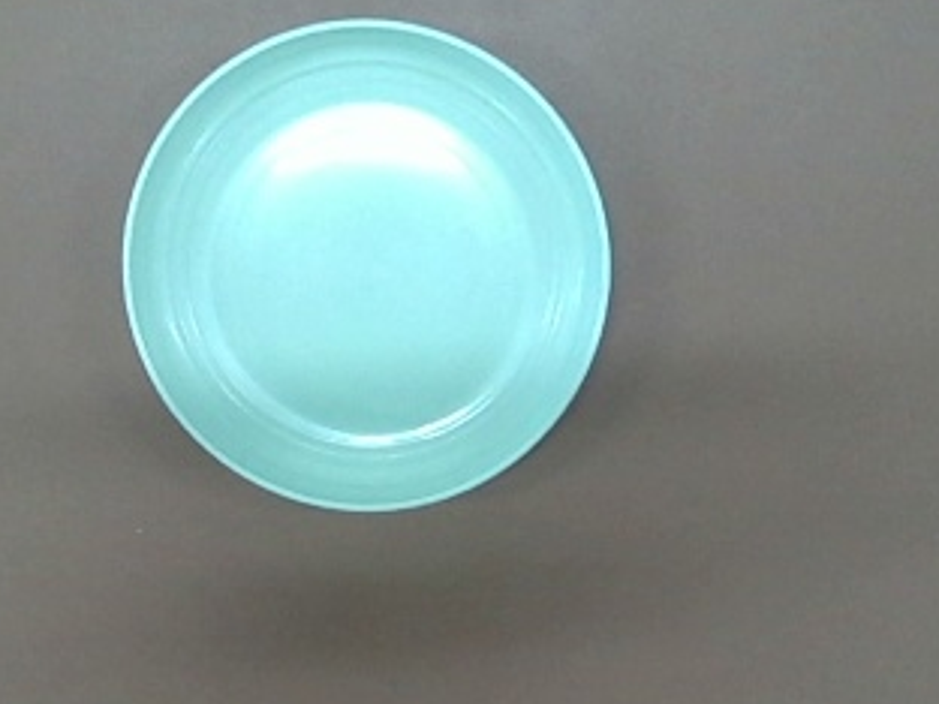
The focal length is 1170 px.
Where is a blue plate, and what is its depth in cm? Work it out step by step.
Pixel: (368, 230)
Edges: (367, 22), (367, 509)
Apparent size = 509 − 22 = 487 px
Physical size ≈ 19.6 cm
Distance from the camera = focal length × physical size / apparent size = 1170 × 19.6 / 487 = 47.1 cm
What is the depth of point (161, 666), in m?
0.543
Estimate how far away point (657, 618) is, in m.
0.527
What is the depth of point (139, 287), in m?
0.478
